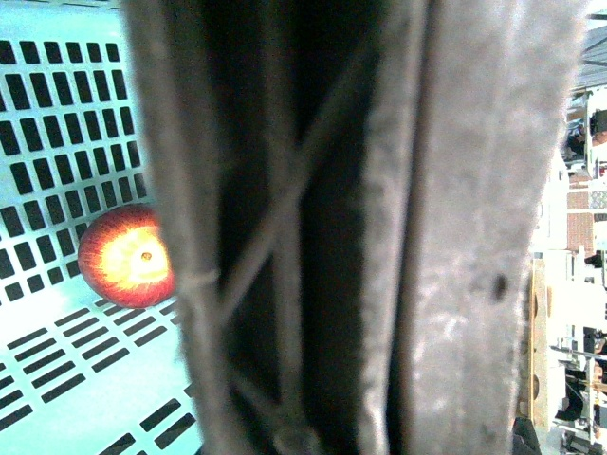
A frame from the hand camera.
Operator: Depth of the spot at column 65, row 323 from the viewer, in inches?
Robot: roughly 10.0 in
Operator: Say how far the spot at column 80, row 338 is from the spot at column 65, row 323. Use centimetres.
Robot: roughly 1.6 cm
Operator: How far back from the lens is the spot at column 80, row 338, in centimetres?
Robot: roughly 24.9 cm
